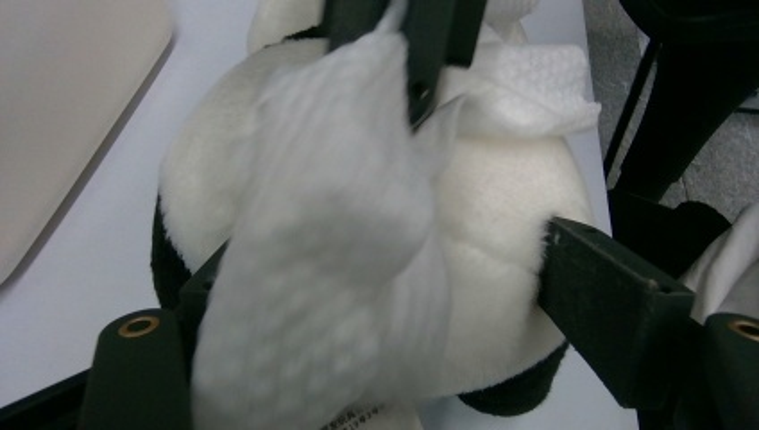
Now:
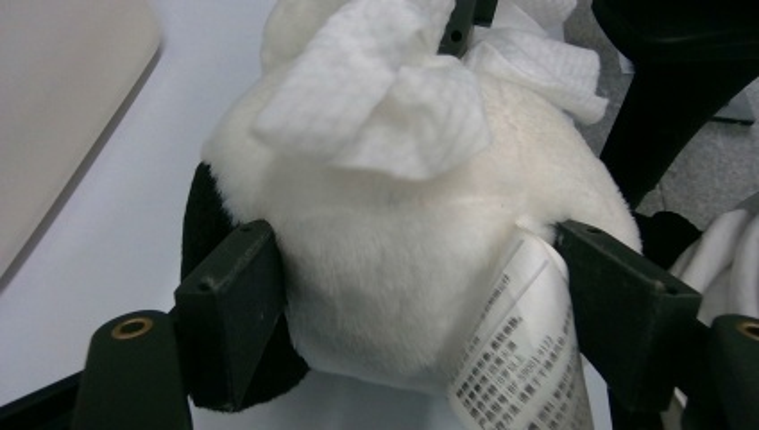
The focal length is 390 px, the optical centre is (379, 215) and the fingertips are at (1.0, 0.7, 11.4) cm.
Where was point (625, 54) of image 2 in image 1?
[647, 33]
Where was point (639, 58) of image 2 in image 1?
[663, 38]
